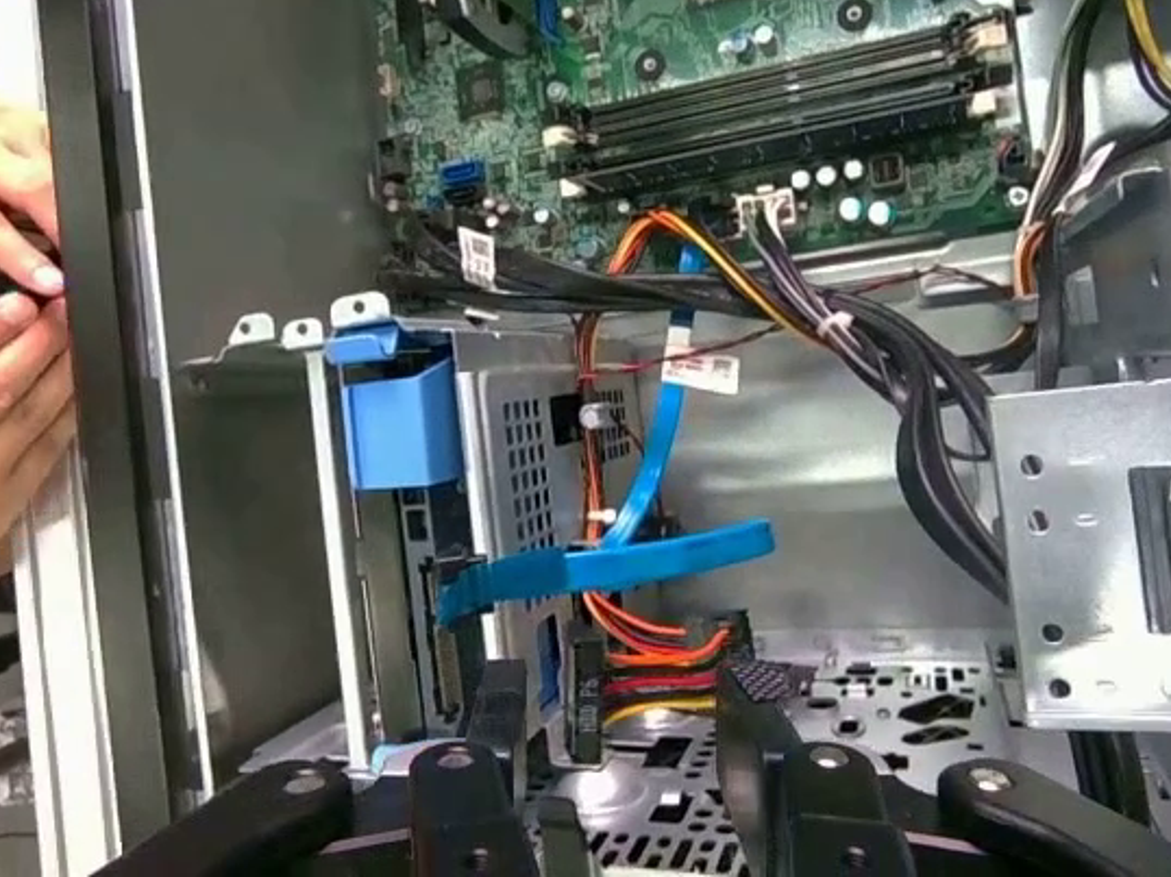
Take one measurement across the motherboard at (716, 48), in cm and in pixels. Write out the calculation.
Actual size ≈ 24.8 cm
Endpoints: (379, 48), (1011, 48)
Size in pixels = 1011 - 379 = 632 px
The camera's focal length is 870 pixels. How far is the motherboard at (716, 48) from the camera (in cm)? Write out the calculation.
Depth = focal length · actual size / size in pixels = 870 · 24.8 / 632 = 34.1 cm
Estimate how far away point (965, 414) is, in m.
0.224
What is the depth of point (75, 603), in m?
0.479
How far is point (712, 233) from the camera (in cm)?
30.4
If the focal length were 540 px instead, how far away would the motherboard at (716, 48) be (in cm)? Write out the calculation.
Depth = focal length · actual size / size in pixels = 540 · 24.8 / 632 = 21.2 cm
